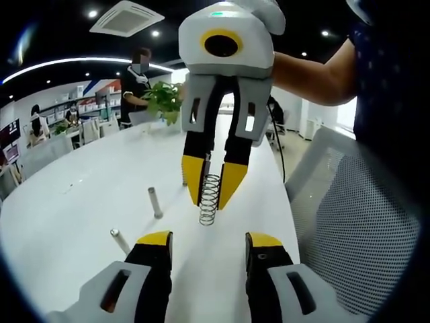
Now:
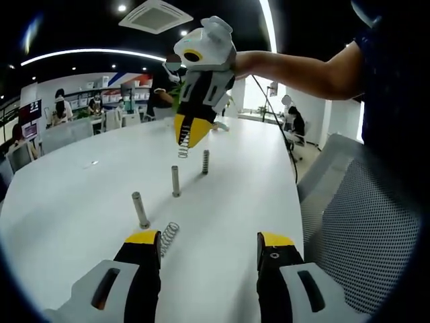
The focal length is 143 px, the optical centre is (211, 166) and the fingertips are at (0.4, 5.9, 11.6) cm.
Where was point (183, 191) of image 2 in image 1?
[165, 210]
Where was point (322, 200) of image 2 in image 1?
[313, 198]
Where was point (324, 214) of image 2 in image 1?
[317, 214]
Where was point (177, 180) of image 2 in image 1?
[156, 202]
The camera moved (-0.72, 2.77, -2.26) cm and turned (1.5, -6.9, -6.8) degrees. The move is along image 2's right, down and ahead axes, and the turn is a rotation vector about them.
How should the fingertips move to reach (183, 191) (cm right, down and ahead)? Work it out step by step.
Match in image 1: (165, 210)
Lens distortion: too large to triangulate
Estimated depth ≈ 27.1 cm
Right of the camera ≈ -5.6 cm
Down from the camera ≈ 4.8 cm
From the fingertips = (right, down, depth) - fingertips = (-5.6, 4.8, 27.1) - (0.4, 5.9, 11.6) = (-6.0, -1.1, 15.5) cm
Between the fingers? no
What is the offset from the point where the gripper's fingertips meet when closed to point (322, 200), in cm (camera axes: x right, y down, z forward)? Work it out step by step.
Match in image 1: (313, 198)
Lens distortion: too large to triangulate
Estimated depth ≈ 22.5 cm
Right of the camera ≈ 23.2 cm
Down from the camera ≈ 7.0 cm
From the fingertips = (right, down, depth) - fingertips = (23.2, 7.0, 22.5) - (0.4, 5.9, 11.6) = (22.8, 1.1, 10.9) cm
Between the fingers? no
